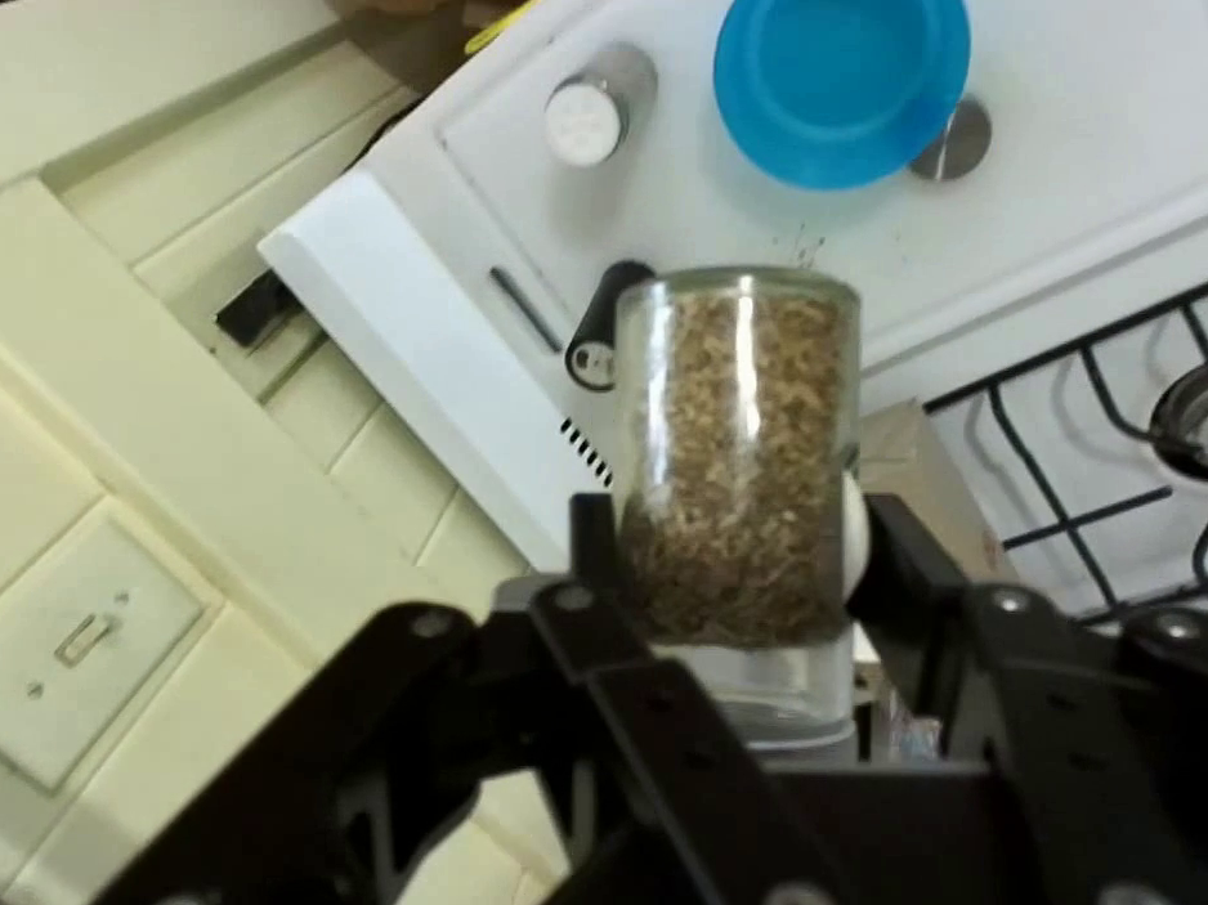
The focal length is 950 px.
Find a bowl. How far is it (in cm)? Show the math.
Position in the image: (839, 155)
Edges: (714, 90), (963, 90)
Span in the image = 963 - 714 = 249 px
Real span: about 12.2 cm
Distance = focal length * real span / span in the image = 950 * 12.2 / 249 = 46.5 cm
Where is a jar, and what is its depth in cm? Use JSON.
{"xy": [739, 433], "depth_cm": 14.4}
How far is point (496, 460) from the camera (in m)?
0.649
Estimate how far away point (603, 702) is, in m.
0.096
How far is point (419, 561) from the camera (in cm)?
63.4
